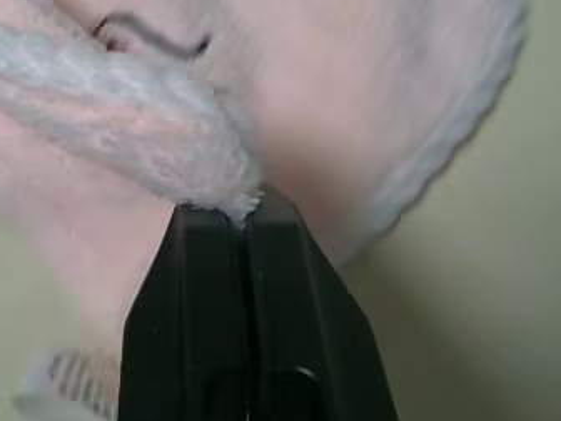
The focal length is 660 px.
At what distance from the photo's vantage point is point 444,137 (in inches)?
6.64

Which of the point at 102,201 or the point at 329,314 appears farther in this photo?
the point at 102,201

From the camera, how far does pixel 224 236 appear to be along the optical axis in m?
0.105

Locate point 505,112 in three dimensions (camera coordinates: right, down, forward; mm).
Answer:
(55, -24, 171)

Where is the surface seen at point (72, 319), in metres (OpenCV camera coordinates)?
(-0.057, 0.030, 0.177)

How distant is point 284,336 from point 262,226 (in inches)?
0.98

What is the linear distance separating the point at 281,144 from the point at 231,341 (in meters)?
0.093

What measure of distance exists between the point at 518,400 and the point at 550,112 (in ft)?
0.226

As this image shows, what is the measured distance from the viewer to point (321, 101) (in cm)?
17.2

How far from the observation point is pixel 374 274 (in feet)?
0.562

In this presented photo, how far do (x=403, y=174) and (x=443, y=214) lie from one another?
0.014m

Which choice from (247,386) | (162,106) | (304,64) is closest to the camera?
(247,386)

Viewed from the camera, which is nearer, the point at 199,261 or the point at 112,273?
the point at 199,261

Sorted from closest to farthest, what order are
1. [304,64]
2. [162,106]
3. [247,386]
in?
[247,386] → [162,106] → [304,64]

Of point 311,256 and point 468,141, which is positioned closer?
point 311,256

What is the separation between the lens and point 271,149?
17.3cm

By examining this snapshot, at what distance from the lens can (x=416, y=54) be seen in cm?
16.9

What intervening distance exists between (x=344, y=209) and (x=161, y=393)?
9.7 centimetres

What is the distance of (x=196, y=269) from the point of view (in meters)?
0.097

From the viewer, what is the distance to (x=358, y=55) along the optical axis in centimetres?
17.1

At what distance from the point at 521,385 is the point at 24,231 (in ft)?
0.430

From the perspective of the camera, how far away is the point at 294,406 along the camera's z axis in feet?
0.281

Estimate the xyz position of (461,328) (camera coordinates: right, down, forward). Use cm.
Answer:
(4.3, 2.8, 16.9)
